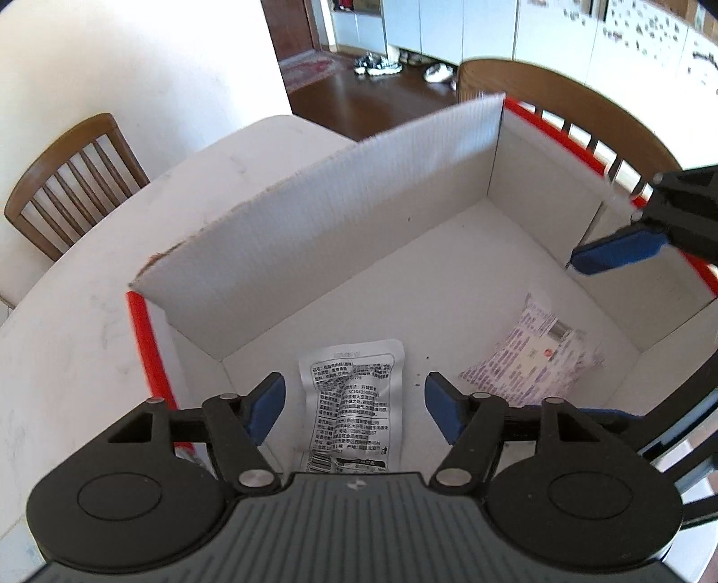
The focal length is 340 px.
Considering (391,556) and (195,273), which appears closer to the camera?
(391,556)

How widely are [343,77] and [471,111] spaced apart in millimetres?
2358

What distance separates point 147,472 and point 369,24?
2.734m

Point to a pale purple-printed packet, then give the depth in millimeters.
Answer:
[533, 354], 172 millimeters

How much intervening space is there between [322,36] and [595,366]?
3127mm

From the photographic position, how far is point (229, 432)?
0.254ft

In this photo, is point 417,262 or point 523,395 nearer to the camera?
point 523,395

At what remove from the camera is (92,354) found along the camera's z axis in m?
0.258

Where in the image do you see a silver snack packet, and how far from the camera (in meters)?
[352,398], 0.199 meters

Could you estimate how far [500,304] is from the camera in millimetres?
233

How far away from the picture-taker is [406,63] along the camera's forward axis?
6.542 ft

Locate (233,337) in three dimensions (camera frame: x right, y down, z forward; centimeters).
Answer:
(-8.6, 2.7, 22.7)

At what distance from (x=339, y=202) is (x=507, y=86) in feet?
1.497

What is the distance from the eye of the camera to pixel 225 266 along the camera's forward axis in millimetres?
179

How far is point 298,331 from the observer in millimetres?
243

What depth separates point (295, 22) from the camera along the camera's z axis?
6.863 feet

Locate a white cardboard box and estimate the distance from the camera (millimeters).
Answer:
(340, 210), 202 millimeters

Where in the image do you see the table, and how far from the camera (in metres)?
[97, 273], 0.311 metres

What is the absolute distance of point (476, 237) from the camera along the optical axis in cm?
26.5

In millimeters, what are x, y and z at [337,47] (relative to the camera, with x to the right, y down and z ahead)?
(-150, -2161, 2280)

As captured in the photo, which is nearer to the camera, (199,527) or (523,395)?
(199,527)
